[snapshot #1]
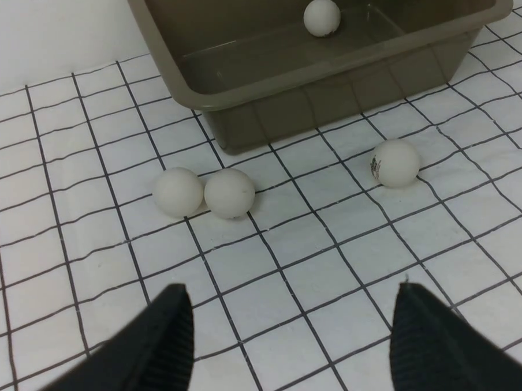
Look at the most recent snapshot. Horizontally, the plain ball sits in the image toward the right.
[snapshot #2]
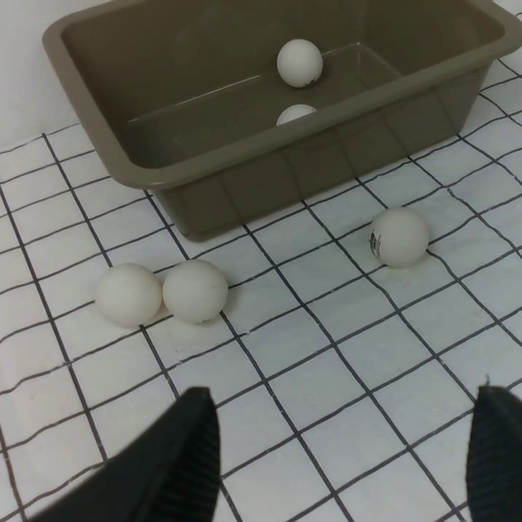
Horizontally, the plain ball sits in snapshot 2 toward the left.
